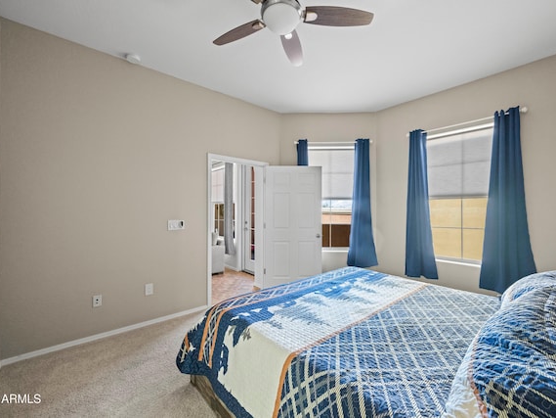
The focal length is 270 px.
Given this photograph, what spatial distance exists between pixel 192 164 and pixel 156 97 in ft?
2.72

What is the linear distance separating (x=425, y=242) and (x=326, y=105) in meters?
2.38

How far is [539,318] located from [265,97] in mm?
3577

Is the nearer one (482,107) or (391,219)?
(482,107)

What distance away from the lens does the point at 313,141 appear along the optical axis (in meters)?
4.26

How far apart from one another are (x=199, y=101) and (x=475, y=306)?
350 centimetres

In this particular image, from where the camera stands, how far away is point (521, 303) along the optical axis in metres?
1.12

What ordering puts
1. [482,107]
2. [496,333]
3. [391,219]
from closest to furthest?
[496,333] → [482,107] → [391,219]

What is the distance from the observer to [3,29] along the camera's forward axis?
223cm

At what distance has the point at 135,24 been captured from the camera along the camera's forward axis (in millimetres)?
2302

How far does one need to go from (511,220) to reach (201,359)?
10.9 ft

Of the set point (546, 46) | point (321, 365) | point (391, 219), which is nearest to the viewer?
point (321, 365)

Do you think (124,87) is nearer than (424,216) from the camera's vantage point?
Yes

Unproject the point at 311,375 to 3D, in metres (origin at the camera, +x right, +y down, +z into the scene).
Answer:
(0.14, 0.69, 1.11)

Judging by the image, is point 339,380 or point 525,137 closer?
point 339,380

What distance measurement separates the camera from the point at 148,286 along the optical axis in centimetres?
299

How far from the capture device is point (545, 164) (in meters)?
2.70

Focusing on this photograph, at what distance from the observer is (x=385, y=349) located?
127 cm

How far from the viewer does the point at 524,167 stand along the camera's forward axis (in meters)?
2.82

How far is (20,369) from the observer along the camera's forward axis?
7.04 feet

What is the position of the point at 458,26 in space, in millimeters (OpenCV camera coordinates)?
(1536, -1543, 2233)

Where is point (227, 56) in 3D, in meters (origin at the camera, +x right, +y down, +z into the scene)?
(-0.52, -1.56, 2.75)

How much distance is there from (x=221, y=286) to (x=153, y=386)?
2.51m
